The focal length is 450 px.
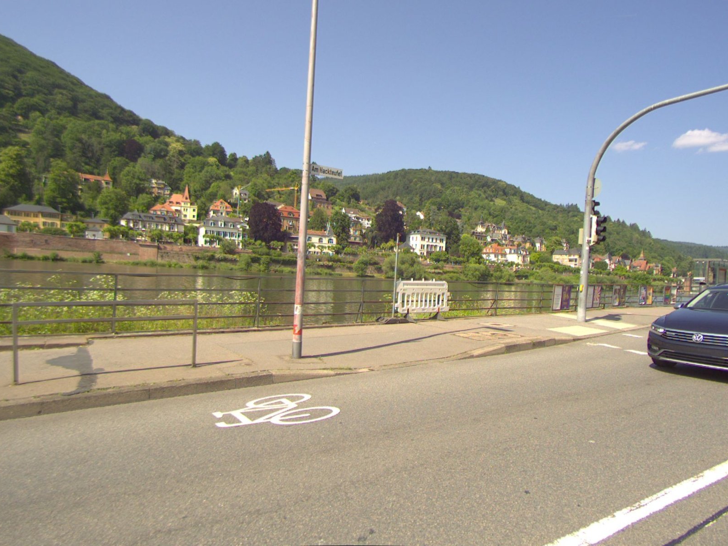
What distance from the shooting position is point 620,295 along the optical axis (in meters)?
20.9

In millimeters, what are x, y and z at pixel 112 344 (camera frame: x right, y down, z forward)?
(-4111, 1119, 7237)

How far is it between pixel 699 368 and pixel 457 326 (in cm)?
477

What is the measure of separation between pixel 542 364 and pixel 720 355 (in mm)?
2547

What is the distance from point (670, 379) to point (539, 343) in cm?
311

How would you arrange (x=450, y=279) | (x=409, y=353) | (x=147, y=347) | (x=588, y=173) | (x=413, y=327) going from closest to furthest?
(x=147, y=347) < (x=409, y=353) < (x=413, y=327) < (x=450, y=279) < (x=588, y=173)

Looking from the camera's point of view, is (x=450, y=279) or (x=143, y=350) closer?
(x=143, y=350)

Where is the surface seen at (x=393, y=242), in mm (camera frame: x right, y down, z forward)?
(740, -741, 11396)

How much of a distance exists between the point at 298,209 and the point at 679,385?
19.9 feet

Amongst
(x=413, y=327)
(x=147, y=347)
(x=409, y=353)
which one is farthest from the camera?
(x=413, y=327)

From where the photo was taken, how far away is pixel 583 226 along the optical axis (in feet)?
47.3

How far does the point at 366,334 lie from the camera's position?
9.19 metres

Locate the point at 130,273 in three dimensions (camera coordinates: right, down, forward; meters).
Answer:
(-4.21, 0.00, 7.99)

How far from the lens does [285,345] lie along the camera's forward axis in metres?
7.44

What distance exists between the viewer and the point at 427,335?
31.4 ft

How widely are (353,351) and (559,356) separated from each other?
3.91 metres

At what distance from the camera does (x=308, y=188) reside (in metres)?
7.06

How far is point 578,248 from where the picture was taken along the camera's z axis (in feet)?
47.4

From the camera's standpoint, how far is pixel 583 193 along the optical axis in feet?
47.3

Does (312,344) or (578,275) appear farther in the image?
(578,275)

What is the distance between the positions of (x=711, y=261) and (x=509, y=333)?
2316cm

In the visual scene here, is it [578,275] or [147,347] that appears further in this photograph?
[578,275]

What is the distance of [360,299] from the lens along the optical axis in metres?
11.0
